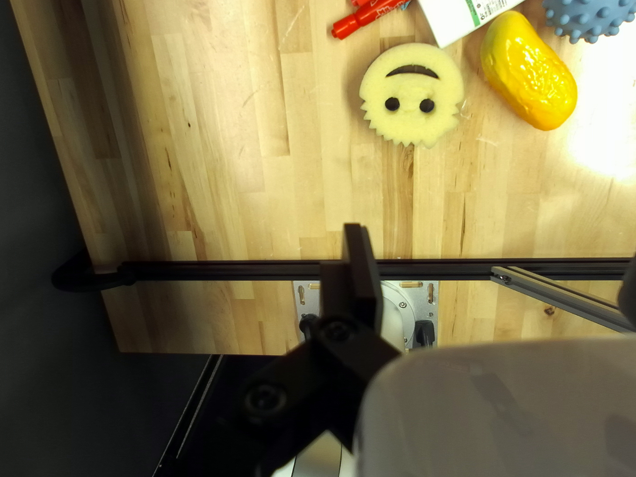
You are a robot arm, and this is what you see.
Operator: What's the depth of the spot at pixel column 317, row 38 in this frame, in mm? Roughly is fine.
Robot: 495
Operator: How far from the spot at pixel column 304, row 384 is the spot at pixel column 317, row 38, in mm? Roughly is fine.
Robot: 464
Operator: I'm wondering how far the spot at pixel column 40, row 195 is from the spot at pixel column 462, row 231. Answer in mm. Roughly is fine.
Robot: 528
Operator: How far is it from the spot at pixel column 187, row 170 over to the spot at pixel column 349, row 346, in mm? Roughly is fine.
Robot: 515
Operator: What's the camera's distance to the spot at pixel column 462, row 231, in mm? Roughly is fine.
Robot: 567
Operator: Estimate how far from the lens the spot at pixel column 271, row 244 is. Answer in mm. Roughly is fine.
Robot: 604
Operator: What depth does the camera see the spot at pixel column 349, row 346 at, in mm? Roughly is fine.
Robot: 99
